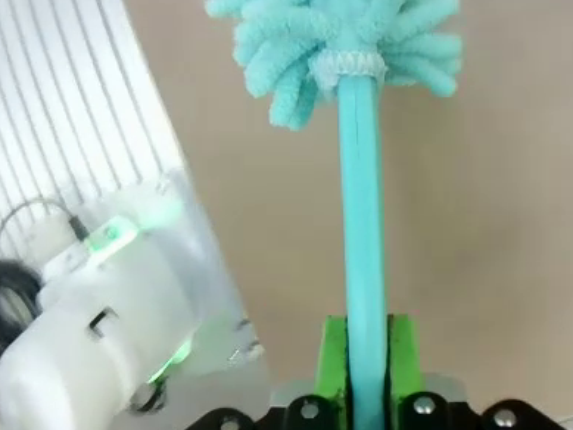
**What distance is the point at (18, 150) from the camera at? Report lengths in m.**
0.604 m

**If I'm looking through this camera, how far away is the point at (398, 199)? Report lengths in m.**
0.374 m

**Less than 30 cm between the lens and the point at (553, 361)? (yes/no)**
no

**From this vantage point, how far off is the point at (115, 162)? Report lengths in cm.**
57.4 cm

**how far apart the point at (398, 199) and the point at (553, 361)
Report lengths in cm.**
19.6 cm

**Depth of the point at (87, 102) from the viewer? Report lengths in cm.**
55.8 cm

